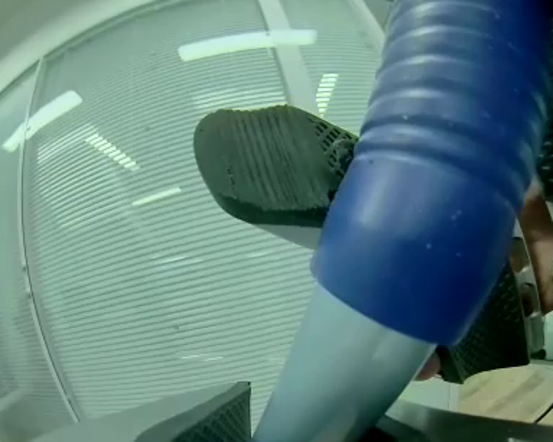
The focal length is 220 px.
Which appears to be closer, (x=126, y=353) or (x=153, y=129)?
(x=126, y=353)

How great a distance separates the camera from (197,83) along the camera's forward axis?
765mm

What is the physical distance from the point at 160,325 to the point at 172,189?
45.0 cm

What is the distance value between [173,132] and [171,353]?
75.6 centimetres

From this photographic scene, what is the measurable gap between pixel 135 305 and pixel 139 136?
59.7 cm

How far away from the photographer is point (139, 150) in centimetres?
71.5

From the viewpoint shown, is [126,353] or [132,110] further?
[132,110]

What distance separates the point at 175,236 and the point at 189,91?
0.536 m

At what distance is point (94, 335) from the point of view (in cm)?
58.2

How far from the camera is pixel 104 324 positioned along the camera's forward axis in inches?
23.56

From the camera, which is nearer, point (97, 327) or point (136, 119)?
point (97, 327)

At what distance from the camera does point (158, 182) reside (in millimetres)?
691

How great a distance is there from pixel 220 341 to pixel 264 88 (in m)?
0.888

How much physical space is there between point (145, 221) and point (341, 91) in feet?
2.752

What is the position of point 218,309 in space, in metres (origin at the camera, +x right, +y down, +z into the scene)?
(-0.183, 0.272, 0.626)

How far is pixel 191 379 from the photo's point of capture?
57.9 centimetres

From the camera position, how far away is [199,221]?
0.673m

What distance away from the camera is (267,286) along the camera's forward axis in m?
0.648

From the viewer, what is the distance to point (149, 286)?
2.058 feet

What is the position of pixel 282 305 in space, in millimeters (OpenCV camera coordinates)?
(18, 261, 639)

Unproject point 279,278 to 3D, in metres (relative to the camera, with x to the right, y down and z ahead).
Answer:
(0.009, 0.175, 0.655)
